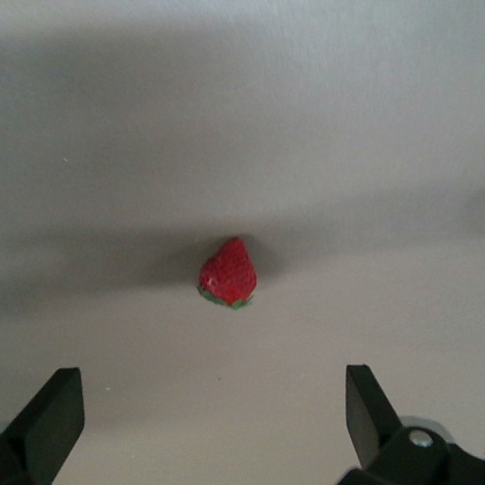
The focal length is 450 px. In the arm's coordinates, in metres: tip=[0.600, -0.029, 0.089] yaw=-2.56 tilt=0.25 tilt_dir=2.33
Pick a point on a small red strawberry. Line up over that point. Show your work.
Small red strawberry: at (226, 283)
Going straight down, the gripper lands at: (215, 272)
Error right in the image ≈ 0.006 m
Error up in the image ≈ -0.005 m
Image right, in the arm's axes = (cos(yaw), sin(yaw)) = (cos(-2.56), sin(-2.56)) = (-0.836, -0.549)
Image up, in the arm's axes = (-sin(yaw), cos(yaw)) = (0.549, -0.836)
Move = error right × image right + error up × image up = 0.006 × (-0.836, -0.549) + (-0.005) × (0.549, -0.836) = (-0.008, 0.001) m
Goal = tip + move = (0.600, -0.029) + (-0.008, 0.001) = (0.592, -0.028) m
Length of the move = √((-0.008)² + 0.001²) = 0.008 m
Already lined up (within 0.02 m)? 0.008 < 0.02, so yes
